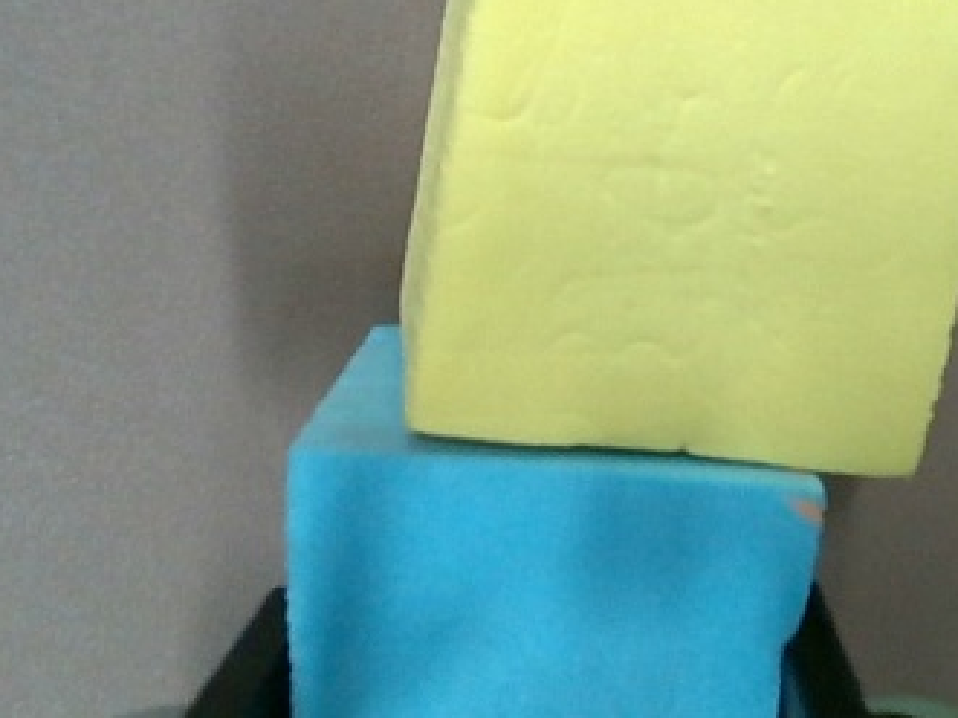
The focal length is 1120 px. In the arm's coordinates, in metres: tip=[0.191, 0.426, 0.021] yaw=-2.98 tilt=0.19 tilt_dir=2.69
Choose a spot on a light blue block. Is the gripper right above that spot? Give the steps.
Light blue block: at (545, 693)
Going straight down, the gripper lands at: (546, 626)
Error right in the picture ≈ -0.004 m
Error up in the picture ≈ 0.013 m (measured parallel to the ground, though from here the point appears below the landing spot)
Picture right, in the arm's axes = (cos(yaw), sin(yaw)) = (cos(-2.98), sin(-2.98)) = (-0.987, -0.161)
Picture up, in the arm's axes = (-sin(yaw), cos(yaw)) = (0.161, -0.987)
Move = error right × picture right + error up × picture up = -0.004 × (-0.987, -0.161) + 0.013 × (0.161, -0.987) = (0.006, -0.012) m
Target = tip + move = (0.191, 0.426) + (0.006, -0.012) = (0.197, 0.414) m
Distance to move = √(0.006² + (-0.012)²) = 0.013 m
Lined up (within 0.02 m)? 0.013 < 0.02, so yes
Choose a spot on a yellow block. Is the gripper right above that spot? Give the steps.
Yellow block: at (698, 212)
Going straight down, the gripper lands at: (546, 626)
Error right in the picture ≈ 0.015 m
Error up in the picture ≈ 0.067 m
Picture right, in the arm's axes = (cos(yaw), sin(yaw)) = (cos(-2.98), sin(-2.98)) = (-0.987, -0.161)
Picture up, in the arm's axes = (-sin(yaw), cos(yaw)) = (0.161, -0.987)
Move = error right × picture right + error up × picture up = 0.015 × (-0.987, -0.161) + 0.067 × (0.161, -0.987) = (-0.004, -0.069) m
Target = tip + move = (0.191, 0.426) + (-0.004, -0.069) = (0.187, 0.357) m
Distance to move = √((-0.004)² + (-0.069)²) = 0.069 m
Lined up (within 0.02 m)? 0.069 ≥ 0.02, so no
